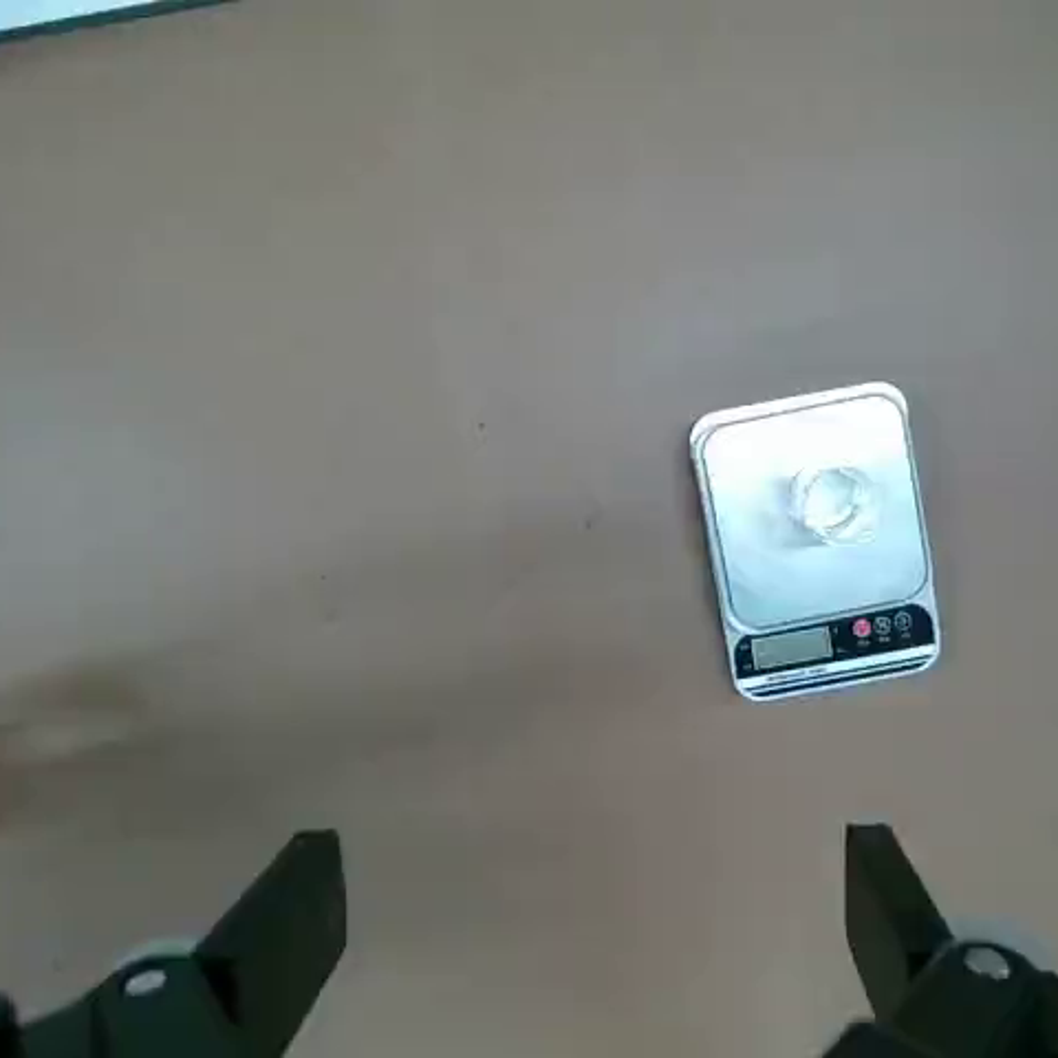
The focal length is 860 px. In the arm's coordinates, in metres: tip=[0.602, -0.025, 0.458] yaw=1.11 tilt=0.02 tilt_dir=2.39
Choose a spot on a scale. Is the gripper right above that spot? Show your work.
Scale: at (816, 536)
Spot straight below the gripper: (636, 546)
Error right in the image ~ 0.121 m
Error up in the image ~ 0.009 m
Image right, in the arm's axes = (cos(yaw), sin(yaw)) = (cos(1.11), sin(1.11)) = (0.445, 0.896)
Image up, in the arm's axes = (-sin(yaw), cos(yaw)) = (-0.896, 0.445)
Move = error right * image right + error up * image up = 0.121 * (0.445, 0.896) + 0.009 * (-0.896, 0.445) = (0.046, 0.112) m
Target = tip + move = (0.602, -0.025) + (0.046, 0.112) = (0.648, 0.087) m
Length of the move = sqrt(0.046**2 + 0.112**2) = 0.121 m
Lined up (within 0.02 m)? 0.121 >= 0.02, so no
